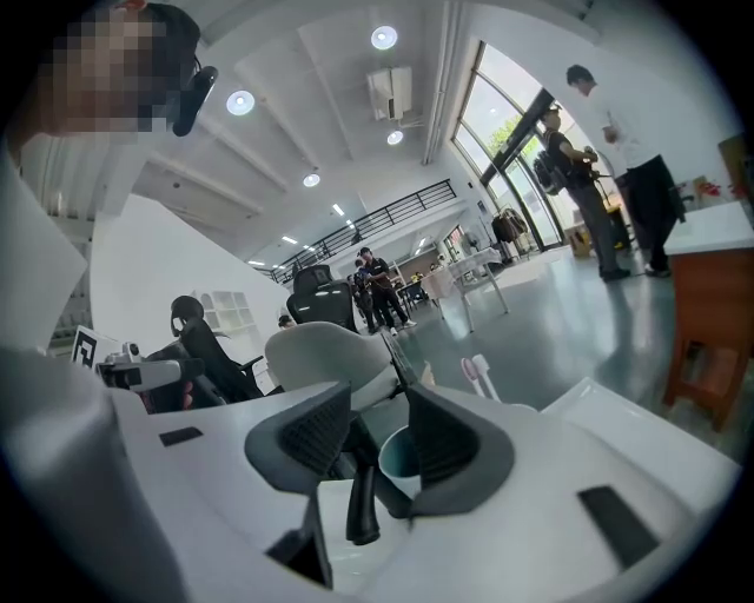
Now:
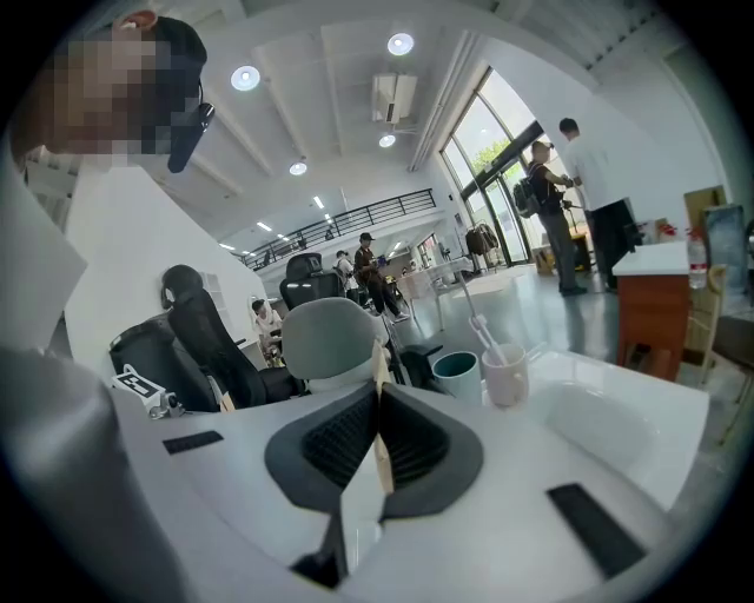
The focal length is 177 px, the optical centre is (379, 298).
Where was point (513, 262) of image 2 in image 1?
[545, 246]
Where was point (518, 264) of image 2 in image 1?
[552, 248]
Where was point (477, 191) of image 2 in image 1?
[497, 174]
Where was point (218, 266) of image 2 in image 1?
[244, 284]
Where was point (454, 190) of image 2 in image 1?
[472, 177]
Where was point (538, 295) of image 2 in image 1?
[577, 281]
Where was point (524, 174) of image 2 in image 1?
[542, 147]
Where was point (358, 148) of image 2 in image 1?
[368, 150]
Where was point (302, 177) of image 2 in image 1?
[317, 187]
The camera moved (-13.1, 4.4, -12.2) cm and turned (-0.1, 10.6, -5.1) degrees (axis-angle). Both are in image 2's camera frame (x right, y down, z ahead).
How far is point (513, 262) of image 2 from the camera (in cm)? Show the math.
Same point in image 1: (545, 246)
Lens distortion: too large to triangulate
Estimated depth ≈ 408.3 cm
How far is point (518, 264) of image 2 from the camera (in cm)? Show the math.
Same point in image 1: (552, 248)
Lens distortion: too large to triangulate
Estimated depth ≈ 392.2 cm
